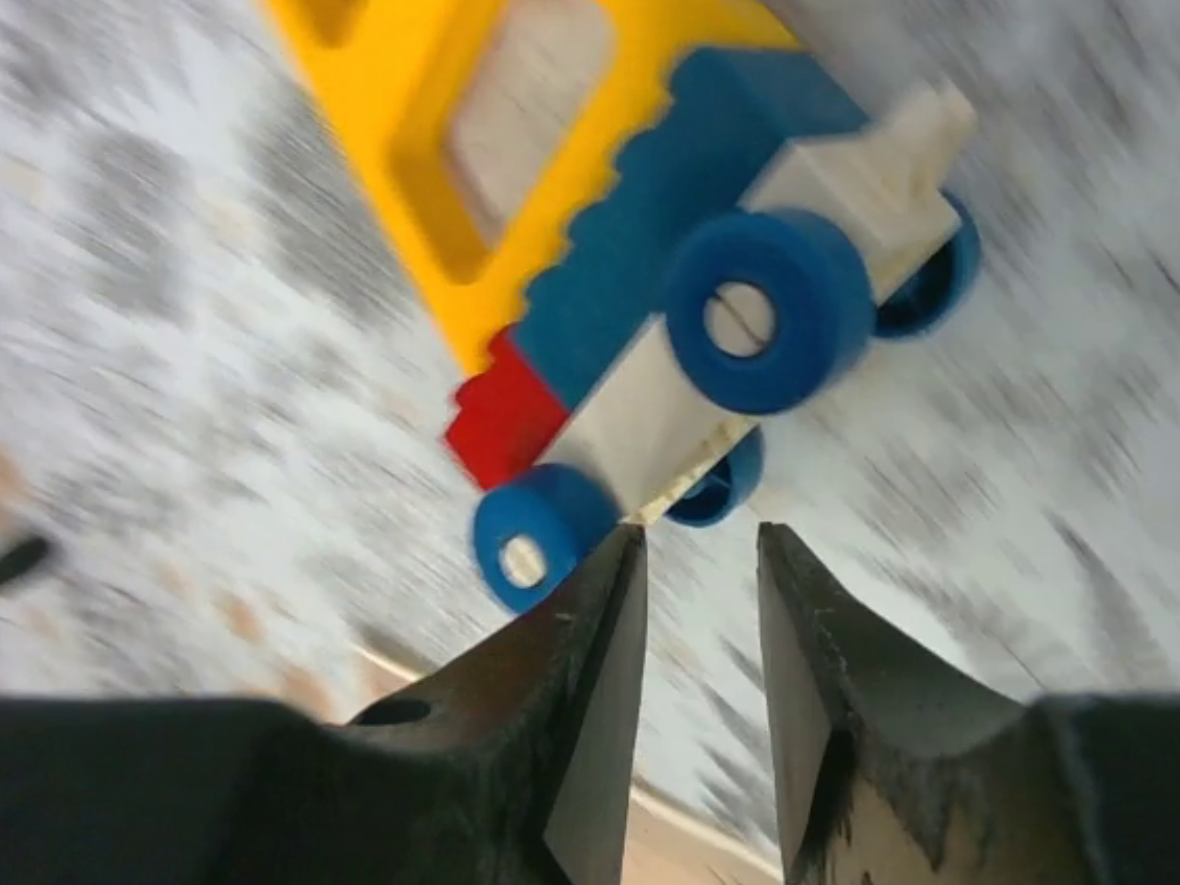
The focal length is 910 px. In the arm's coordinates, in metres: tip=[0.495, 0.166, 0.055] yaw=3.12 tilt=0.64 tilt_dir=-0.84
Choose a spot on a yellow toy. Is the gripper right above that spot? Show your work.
Yellow toy: at (387, 40)
Going straight down, the gripper lands at: (812, 429)
Offset right in the picture ≈ -0.089 m
Offset up in the picture ≈ 0.076 m
Picture right, in the arm's axes = (cos(yaw), sin(yaw)) = (cos(3.12), sin(3.12)) = (-1.000, 0.022)
Picture up, in the arm's axes = (-sin(yaw), cos(yaw)) = (-0.022, -1.000)
Move = offset right * picture right + offset up * picture up = -0.089 * (-1.000, 0.022) + 0.076 * (-0.022, -1.000) = (0.087, -0.078) m
Target = tip + move = (0.495, 0.166) + (0.087, -0.078) = (0.582, 0.088) m
Distance to move = sqrt(0.087^2 + (-0.078)^2) = 0.117 m
Lined up (within 0.02 m)? 0.117 >= 0.02, so no
